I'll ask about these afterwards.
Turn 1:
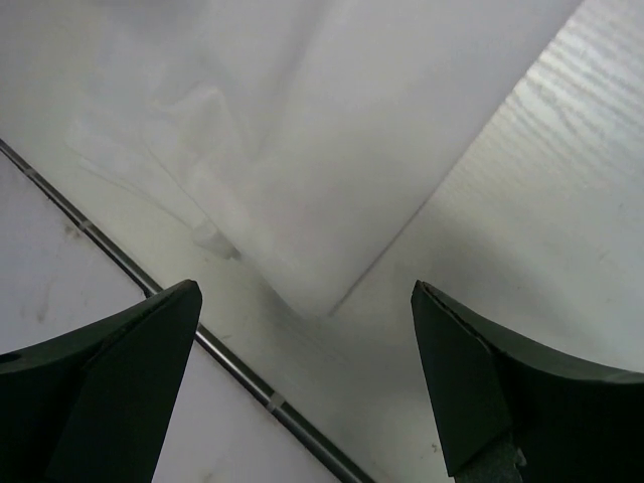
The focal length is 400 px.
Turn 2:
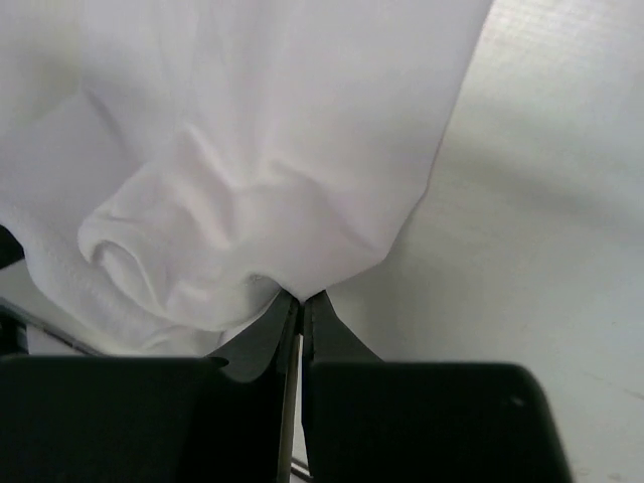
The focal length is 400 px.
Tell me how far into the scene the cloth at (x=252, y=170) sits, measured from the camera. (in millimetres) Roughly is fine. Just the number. 193
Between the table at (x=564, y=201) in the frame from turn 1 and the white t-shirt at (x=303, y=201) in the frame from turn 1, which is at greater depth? white t-shirt
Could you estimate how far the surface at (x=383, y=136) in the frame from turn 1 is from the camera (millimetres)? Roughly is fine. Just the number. 173
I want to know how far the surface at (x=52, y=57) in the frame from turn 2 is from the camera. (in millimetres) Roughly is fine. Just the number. 222
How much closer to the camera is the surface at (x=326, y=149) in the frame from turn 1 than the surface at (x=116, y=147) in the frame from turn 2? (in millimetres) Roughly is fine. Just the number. 31
